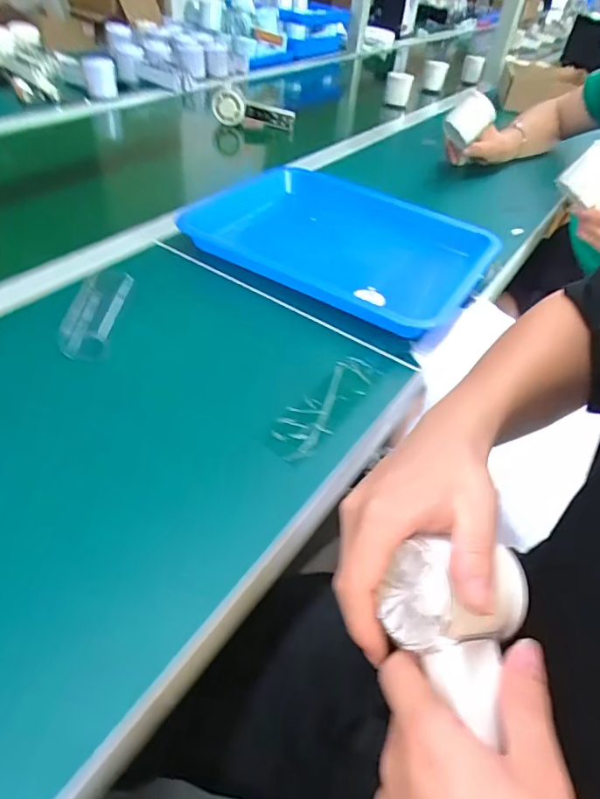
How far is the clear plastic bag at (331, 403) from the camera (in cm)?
43.6
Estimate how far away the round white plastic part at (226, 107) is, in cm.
96.6
